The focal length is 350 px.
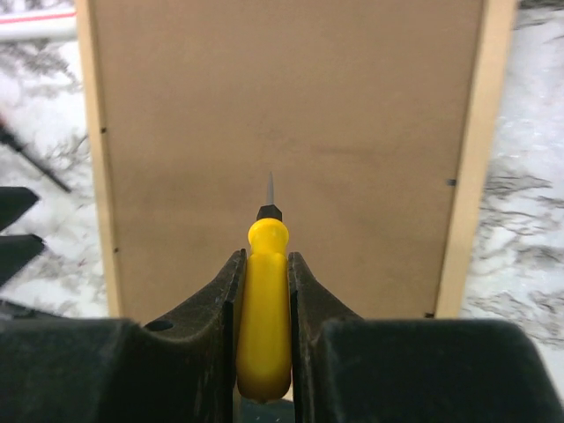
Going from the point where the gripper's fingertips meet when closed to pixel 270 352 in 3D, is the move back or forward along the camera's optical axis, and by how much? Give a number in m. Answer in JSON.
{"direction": "back", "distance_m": 0.051}

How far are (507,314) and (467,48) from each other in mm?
192

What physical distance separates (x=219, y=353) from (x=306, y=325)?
20 millimetres

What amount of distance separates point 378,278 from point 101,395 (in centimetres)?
25.6

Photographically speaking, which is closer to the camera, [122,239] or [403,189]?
[403,189]

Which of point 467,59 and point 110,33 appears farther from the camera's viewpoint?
point 110,33

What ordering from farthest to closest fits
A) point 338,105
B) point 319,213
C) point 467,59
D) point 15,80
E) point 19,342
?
point 15,80
point 319,213
point 338,105
point 467,59
point 19,342

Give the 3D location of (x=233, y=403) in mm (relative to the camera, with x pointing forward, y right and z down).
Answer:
(77, -12, 43)

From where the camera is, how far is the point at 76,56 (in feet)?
1.174

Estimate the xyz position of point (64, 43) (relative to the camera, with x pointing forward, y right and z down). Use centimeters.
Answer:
(36.0, -23.2, -18.0)

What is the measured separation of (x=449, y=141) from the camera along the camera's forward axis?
0.229m

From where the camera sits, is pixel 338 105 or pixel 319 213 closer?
pixel 338 105

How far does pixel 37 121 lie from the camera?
0.391 metres

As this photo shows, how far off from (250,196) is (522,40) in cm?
22.3

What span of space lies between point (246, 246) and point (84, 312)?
0.253 meters

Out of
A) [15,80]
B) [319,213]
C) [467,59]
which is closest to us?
[467,59]

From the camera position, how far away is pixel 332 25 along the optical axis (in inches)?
9.33

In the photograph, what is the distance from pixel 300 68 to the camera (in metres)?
0.252

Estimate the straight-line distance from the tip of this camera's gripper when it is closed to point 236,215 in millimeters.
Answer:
156

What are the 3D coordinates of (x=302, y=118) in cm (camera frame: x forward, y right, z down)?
(26.0, 1.3, -7.2)

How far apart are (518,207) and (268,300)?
221 mm

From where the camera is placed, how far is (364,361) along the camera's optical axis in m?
0.032

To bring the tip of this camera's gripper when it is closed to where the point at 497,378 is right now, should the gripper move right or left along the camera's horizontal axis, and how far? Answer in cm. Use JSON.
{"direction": "right", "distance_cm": 2.5}

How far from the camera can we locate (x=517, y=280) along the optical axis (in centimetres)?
25.3

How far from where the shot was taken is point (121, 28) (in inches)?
11.57

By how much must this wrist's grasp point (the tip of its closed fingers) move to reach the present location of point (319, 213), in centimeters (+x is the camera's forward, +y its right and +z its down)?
(12.4, 3.3, -2.0)

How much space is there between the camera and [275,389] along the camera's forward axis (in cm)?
9.4
